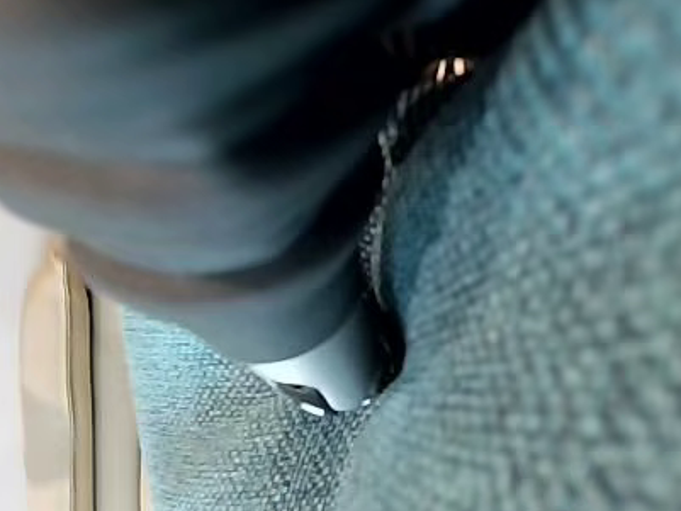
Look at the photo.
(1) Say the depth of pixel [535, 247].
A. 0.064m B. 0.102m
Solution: A. 0.064m
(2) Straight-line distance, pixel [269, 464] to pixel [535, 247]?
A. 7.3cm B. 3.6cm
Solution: A. 7.3cm
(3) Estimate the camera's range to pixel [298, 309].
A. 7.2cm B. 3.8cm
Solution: A. 7.2cm
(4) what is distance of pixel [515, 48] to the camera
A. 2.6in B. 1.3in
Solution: A. 2.6in
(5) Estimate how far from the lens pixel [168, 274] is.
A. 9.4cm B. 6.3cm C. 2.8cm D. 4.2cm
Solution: B. 6.3cm
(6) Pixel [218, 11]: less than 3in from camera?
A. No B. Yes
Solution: B. Yes
